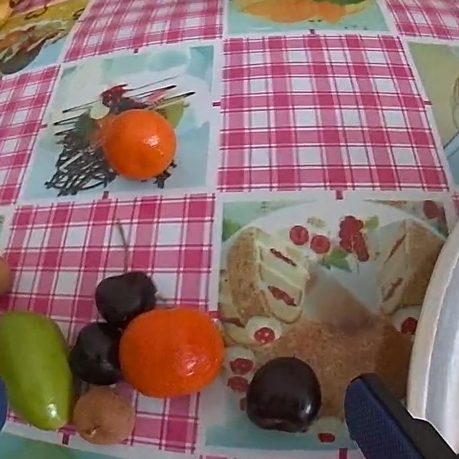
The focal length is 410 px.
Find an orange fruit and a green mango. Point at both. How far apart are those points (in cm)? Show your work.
Orange fruit: pixel (170, 350), depth ≈ 14.5 cm
Green mango: pixel (30, 356), depth ≈ 16.0 cm
Difference in the image plane ≈ 5.9 cm
Depth difference = 16.0 - 14.5 = 1.5 cm
Total distance = √(difference in the image plane² + depth difference²) = √(5.9² + 1.5²) = 6.1 cm
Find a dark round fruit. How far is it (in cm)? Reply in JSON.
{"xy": [284, 387], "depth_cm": 14.0}
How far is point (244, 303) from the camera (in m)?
0.180
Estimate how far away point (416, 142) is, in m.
0.189
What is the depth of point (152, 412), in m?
0.170
